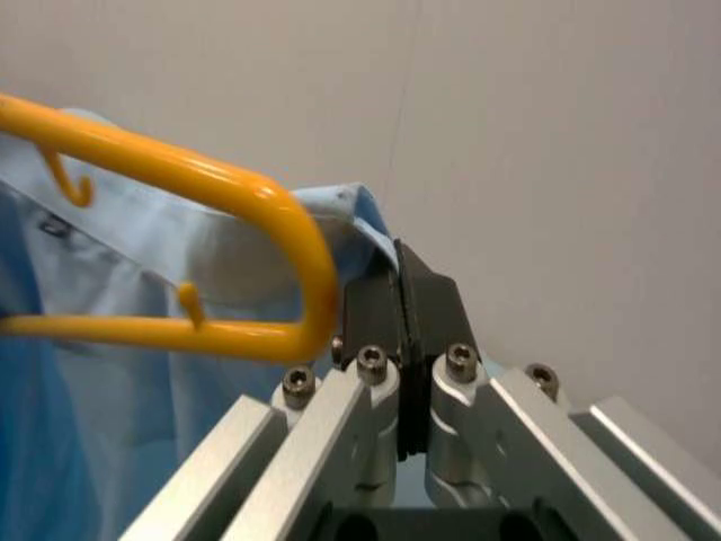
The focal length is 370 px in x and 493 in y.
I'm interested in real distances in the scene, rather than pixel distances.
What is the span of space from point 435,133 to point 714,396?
42.4 cm

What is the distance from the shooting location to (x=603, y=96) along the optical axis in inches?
17.49

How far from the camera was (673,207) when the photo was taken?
41.5 cm

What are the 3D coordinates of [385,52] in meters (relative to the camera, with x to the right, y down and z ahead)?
(0.049, -0.279, 0.617)

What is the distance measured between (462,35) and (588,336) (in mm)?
364

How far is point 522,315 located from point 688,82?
27.1cm

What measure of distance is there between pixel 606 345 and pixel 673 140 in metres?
0.195

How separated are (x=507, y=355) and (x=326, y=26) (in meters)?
0.539

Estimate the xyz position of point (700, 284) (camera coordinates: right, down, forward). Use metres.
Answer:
(0.387, 0.010, 0.407)

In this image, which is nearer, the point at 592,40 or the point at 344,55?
the point at 592,40

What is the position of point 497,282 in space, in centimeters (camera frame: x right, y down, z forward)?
(21.0, 1.1, 54.3)

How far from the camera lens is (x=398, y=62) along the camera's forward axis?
0.606 meters

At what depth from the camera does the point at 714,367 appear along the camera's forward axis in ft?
1.332

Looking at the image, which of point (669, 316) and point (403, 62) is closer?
point (669, 316)

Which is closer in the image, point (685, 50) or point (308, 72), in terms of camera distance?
point (685, 50)

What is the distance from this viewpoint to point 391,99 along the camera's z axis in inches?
24.38

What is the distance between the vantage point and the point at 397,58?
607mm

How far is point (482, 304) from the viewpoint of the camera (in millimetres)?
560

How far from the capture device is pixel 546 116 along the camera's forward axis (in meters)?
0.483

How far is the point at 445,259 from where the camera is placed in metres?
0.590

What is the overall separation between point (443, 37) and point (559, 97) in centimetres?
18.5
